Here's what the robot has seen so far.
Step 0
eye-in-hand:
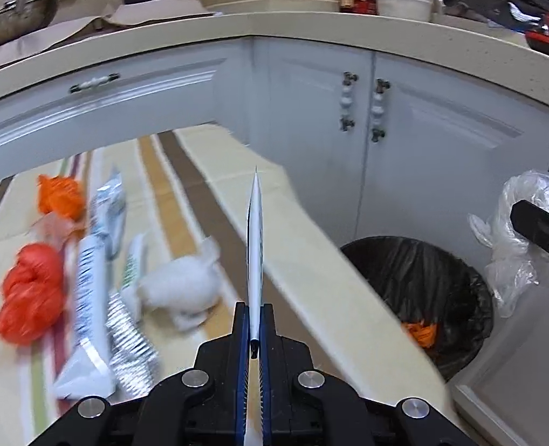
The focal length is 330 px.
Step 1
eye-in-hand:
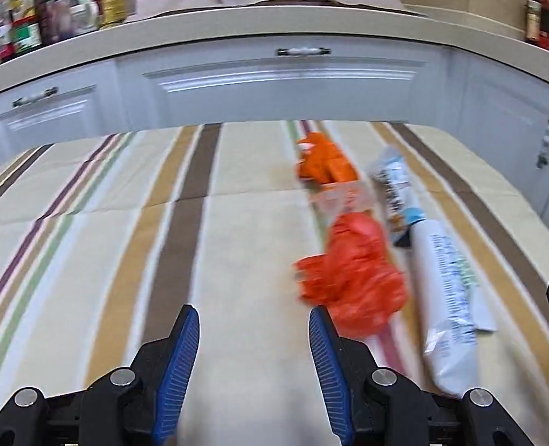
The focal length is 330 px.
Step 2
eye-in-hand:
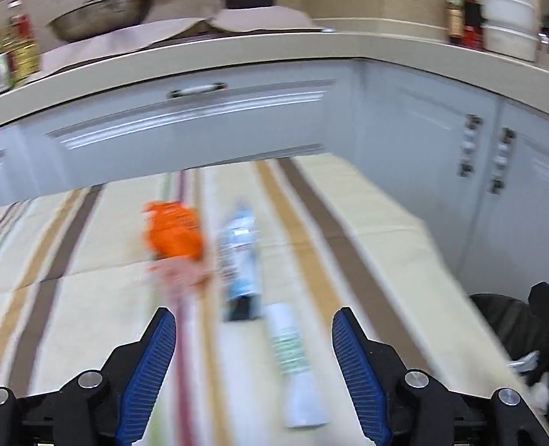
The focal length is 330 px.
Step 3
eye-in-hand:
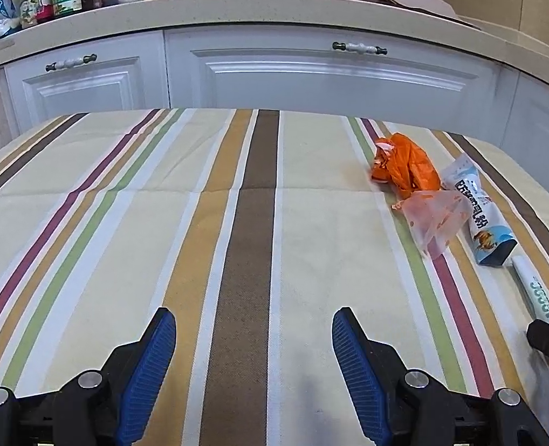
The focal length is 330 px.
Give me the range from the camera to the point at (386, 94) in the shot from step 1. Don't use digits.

Seven hundred forty-six millimetres

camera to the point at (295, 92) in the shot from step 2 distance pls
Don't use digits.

Seven hundred thirty-four millimetres

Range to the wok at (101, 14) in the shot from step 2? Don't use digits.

Six hundred fourteen millimetres

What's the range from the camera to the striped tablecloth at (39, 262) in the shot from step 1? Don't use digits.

Two hundred forty-five millimetres

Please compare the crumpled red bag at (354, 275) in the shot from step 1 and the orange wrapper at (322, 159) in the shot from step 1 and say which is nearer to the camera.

The crumpled red bag

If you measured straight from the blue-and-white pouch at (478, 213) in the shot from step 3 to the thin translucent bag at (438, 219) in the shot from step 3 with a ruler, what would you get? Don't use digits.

Fifty-six millimetres

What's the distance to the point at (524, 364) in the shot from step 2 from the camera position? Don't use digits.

Three hundred eighty millimetres

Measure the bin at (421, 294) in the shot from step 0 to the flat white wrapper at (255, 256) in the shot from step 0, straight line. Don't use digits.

Four hundred eighty-five millimetres

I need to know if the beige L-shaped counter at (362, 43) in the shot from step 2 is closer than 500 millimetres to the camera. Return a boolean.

False

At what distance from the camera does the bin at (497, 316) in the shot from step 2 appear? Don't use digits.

Four hundred fifty-one millimetres

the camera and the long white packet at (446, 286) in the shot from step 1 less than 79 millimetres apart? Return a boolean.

False

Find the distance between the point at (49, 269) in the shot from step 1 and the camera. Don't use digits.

Two hundred thirty-eight millimetres

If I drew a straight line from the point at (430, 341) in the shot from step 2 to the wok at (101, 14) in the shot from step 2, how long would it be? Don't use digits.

Eight hundred ninety-four millimetres

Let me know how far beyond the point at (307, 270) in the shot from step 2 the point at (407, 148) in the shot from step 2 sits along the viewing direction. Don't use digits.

Four hundred twenty millimetres

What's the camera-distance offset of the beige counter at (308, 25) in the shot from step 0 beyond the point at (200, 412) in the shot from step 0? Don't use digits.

Five hundred fifteen millimetres

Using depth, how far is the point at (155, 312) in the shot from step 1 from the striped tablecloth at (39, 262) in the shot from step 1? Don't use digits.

One hundred forty-one millimetres

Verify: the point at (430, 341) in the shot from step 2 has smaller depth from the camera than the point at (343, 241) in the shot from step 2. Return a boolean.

True

